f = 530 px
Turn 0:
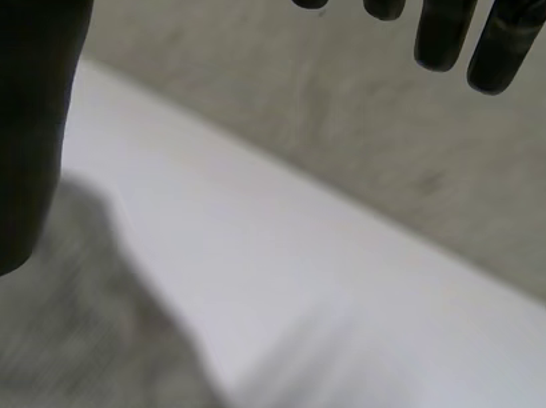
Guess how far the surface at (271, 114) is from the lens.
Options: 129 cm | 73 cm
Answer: 73 cm
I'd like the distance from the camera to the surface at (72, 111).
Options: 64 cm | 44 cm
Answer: 64 cm
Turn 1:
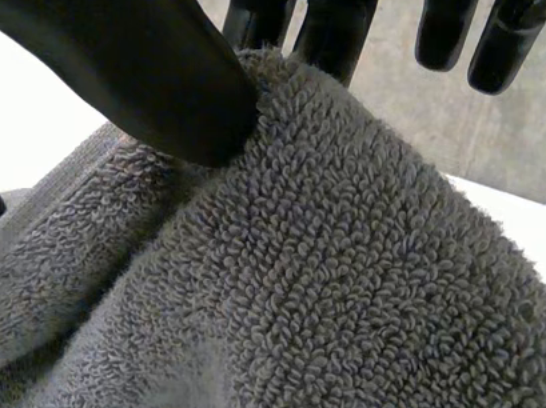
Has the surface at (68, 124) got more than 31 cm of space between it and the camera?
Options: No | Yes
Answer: Yes
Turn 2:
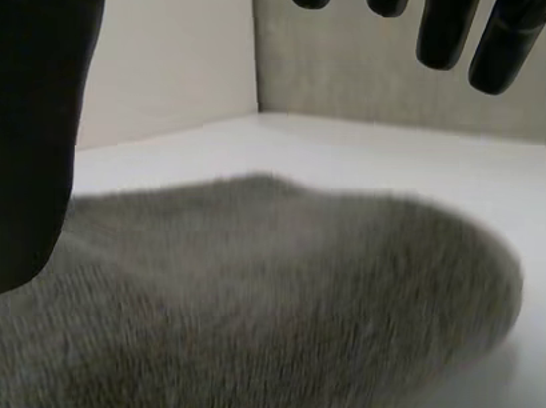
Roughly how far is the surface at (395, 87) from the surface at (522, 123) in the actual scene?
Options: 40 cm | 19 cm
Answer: 19 cm
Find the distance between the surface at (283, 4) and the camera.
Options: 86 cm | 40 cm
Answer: 86 cm
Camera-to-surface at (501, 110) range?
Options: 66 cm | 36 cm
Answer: 66 cm
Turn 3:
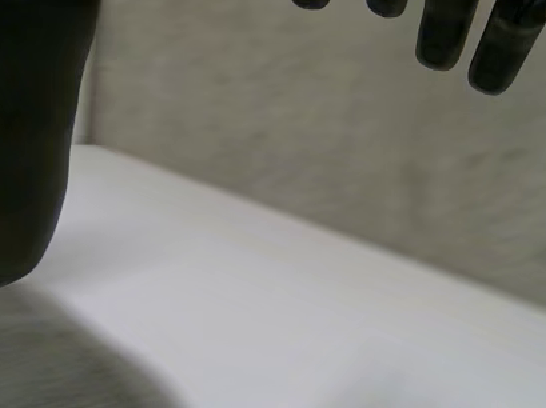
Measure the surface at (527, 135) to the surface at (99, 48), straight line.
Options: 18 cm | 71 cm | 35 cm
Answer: 71 cm
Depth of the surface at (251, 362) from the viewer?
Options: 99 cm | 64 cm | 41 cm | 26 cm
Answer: 41 cm
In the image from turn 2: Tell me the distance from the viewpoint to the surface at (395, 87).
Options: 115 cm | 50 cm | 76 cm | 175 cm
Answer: 76 cm
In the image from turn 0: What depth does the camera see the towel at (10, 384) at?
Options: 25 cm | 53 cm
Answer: 25 cm
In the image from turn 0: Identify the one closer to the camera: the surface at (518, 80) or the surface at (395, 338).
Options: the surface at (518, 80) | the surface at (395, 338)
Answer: the surface at (395, 338)
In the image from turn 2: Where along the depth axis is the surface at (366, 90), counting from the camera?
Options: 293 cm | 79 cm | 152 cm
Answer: 79 cm
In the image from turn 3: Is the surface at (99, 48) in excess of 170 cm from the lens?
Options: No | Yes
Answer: No
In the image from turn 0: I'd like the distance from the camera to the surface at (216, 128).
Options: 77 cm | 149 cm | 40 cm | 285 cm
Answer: 77 cm
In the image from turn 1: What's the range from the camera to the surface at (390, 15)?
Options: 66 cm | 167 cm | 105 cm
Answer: 66 cm
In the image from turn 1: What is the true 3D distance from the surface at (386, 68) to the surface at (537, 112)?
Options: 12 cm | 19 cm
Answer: 19 cm
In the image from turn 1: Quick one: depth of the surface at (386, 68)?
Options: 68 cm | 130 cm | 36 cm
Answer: 68 cm
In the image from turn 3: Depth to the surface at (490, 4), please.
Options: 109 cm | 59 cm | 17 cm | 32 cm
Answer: 59 cm
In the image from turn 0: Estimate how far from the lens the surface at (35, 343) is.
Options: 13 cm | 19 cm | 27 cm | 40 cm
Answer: 27 cm
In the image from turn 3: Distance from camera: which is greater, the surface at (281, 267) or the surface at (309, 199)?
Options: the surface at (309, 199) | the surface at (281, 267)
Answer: the surface at (309, 199)
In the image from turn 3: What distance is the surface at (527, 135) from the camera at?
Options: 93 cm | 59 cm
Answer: 59 cm
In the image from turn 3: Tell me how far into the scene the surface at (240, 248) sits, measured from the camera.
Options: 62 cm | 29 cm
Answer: 62 cm
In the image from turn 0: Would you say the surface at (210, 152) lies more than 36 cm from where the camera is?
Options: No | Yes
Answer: Yes
